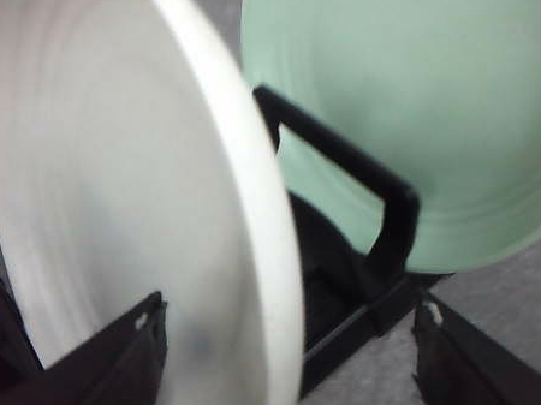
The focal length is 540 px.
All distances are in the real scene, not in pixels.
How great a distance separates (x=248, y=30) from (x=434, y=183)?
0.135 metres

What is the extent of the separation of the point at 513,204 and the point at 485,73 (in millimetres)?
57

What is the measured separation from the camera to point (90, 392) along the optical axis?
0.088 m

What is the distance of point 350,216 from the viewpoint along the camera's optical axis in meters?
0.277

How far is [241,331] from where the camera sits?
16.8 centimetres

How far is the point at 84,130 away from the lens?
0.223 meters

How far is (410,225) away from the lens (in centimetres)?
23.0

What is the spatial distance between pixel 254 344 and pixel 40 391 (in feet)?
0.198

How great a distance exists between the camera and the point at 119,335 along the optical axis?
4.12 inches

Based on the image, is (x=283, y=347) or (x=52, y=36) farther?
(x=52, y=36)

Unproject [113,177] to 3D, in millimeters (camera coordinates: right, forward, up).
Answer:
(-61, 214, 10)

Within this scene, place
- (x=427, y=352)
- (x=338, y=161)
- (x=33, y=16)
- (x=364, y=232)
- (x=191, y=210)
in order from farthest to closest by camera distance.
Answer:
(x=364, y=232) → (x=338, y=161) → (x=33, y=16) → (x=191, y=210) → (x=427, y=352)

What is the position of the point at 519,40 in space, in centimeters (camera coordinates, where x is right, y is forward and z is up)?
(10.0, 21.3, 6.5)

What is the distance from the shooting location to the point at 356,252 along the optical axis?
26.5 cm

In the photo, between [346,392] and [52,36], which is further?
[346,392]

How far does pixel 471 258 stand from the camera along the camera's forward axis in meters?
0.232

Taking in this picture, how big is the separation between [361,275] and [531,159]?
0.090 meters

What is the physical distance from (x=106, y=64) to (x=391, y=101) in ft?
0.463

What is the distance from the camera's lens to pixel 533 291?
0.271m

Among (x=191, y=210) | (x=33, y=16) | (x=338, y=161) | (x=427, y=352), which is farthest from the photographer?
(x=338, y=161)

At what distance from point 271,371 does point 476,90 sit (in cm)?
16.8

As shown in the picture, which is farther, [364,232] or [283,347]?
[364,232]

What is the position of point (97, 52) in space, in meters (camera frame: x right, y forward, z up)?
(-0.062, 0.198, 0.054)
